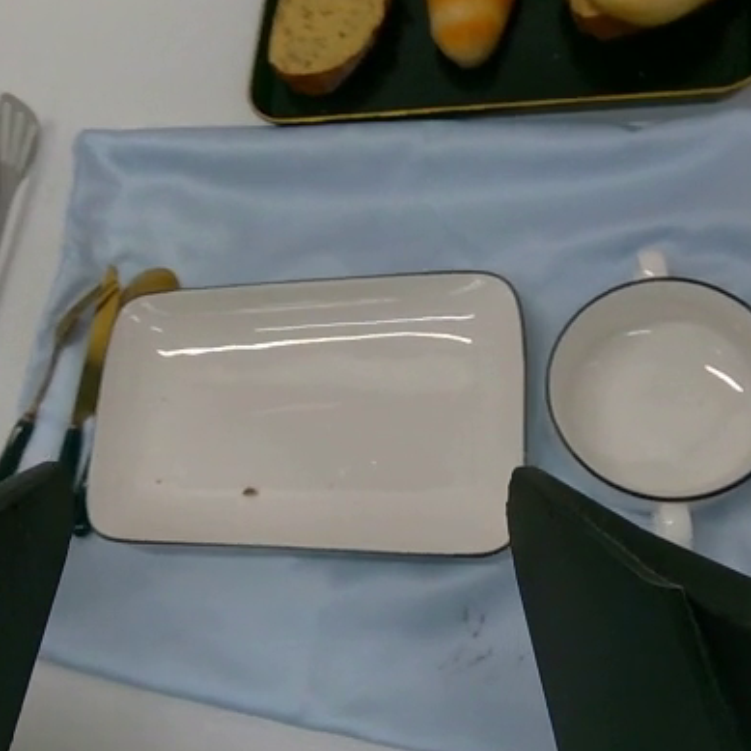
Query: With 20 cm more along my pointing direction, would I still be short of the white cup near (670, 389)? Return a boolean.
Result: false
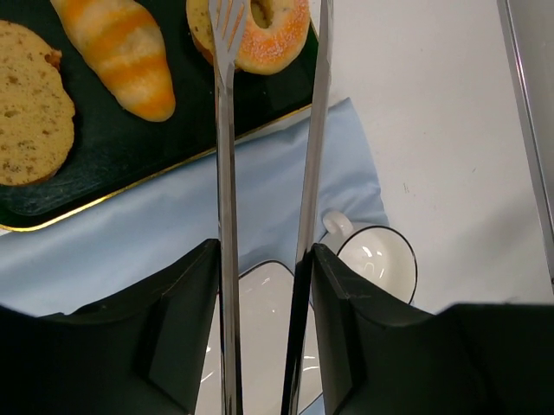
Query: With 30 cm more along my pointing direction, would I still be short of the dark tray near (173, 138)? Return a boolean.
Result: false
